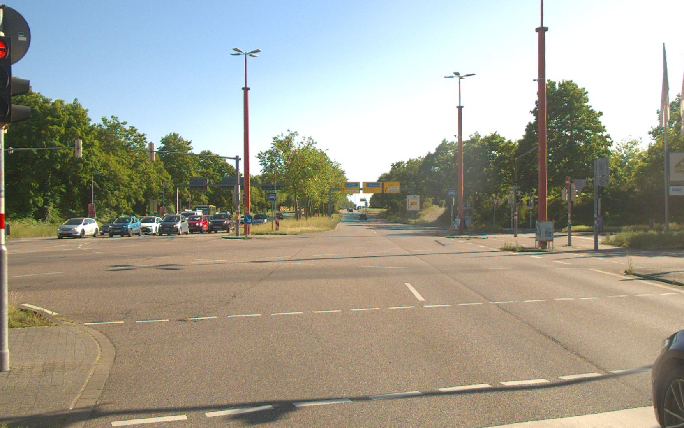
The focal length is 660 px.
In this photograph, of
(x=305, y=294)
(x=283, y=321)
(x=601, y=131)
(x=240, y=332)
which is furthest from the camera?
(x=601, y=131)

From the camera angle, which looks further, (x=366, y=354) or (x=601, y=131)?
(x=601, y=131)

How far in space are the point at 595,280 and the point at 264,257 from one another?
12193mm

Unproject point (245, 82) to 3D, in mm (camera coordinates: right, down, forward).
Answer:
(-6962, -8968, 47800)

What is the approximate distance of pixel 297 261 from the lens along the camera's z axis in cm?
2200

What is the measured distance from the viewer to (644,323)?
9.91m

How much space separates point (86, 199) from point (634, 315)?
75.8 meters

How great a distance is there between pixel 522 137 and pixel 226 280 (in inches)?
2362

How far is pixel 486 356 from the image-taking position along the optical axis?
7.49m

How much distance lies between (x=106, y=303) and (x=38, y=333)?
2.86 meters

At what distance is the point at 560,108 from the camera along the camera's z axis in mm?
64600

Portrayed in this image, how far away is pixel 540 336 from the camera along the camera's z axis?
8.77 metres

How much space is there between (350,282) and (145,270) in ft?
20.1

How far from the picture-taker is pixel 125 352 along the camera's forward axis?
769cm

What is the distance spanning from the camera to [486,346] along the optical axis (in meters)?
8.07

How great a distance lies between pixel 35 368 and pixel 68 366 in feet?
1.02

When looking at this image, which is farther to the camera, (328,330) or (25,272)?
(25,272)

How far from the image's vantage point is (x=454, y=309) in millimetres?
11197

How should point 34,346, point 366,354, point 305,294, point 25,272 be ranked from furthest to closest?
point 25,272 > point 305,294 > point 34,346 > point 366,354

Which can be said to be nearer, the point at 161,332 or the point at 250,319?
the point at 161,332

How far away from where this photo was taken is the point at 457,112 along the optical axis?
180ft

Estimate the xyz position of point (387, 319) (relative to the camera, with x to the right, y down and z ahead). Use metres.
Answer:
(0.70, 1.53, 10.05)

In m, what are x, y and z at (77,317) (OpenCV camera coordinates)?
(-4.04, 1.51, 10.18)
